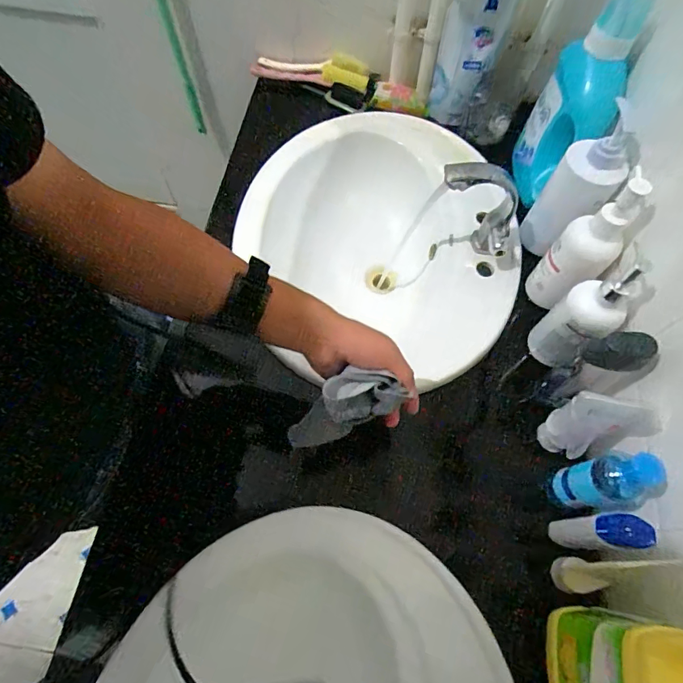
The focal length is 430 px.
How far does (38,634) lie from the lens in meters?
1.070

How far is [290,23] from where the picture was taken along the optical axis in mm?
881

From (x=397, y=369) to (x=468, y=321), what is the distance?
0.875 feet

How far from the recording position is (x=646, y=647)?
33.3 cm

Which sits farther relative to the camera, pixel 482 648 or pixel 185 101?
pixel 185 101

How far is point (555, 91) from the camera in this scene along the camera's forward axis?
0.652m

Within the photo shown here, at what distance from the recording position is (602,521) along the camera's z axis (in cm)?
44.9

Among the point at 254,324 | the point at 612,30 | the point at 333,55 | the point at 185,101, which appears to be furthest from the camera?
the point at 185,101

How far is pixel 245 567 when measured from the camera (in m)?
0.490

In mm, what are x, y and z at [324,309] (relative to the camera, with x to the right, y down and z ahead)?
(-16, -31, 424)

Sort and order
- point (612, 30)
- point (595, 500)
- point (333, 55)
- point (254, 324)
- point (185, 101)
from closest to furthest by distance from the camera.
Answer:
point (254, 324)
point (595, 500)
point (612, 30)
point (333, 55)
point (185, 101)

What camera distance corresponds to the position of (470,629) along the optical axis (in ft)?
1.497

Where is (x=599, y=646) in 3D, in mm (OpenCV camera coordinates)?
(226, 268, 379)

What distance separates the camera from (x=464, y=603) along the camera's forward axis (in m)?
0.468

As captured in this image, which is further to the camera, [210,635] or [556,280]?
[556,280]

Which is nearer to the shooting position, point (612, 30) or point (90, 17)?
point (612, 30)

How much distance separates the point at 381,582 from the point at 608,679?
21.6 centimetres

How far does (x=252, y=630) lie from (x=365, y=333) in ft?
1.105

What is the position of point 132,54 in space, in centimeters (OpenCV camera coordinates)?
(-46.3, -63.6, 95.6)

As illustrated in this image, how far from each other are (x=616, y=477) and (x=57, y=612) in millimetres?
1329

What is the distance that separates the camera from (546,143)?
0.671m

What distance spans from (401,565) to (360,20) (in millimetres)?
922

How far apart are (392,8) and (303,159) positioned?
0.298m
